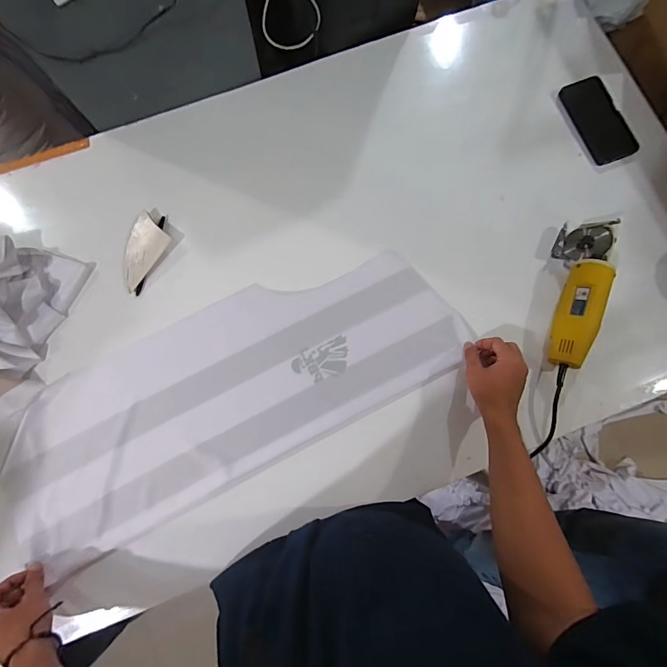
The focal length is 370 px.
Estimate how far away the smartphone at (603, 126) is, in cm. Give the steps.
Edges: (574, 82), (620, 160)
Real size across the line of sight: about 16.7 cm
Size in pixels = sqrt((620 - 574)^2 + (160 - 82)^2) = 91 px
Depth = focal length * real size / size in pixels = 370 * 16.7 / 91 = 67.9 cm
